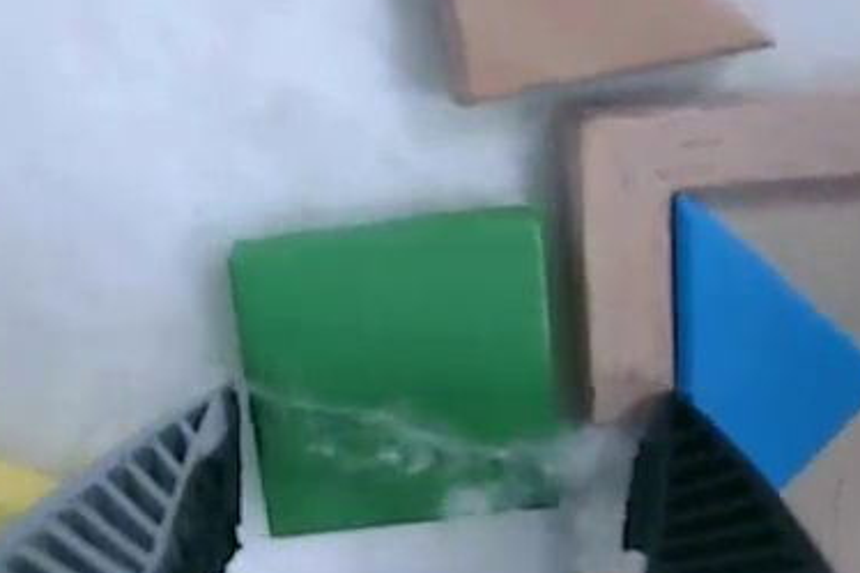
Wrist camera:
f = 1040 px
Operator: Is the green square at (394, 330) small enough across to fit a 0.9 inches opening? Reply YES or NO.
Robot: NO.
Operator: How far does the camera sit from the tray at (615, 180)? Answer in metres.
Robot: 0.117 metres.
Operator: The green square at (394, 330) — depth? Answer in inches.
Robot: 4.6 inches.
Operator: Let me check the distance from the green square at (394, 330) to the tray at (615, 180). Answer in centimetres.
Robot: 3.0 centimetres.
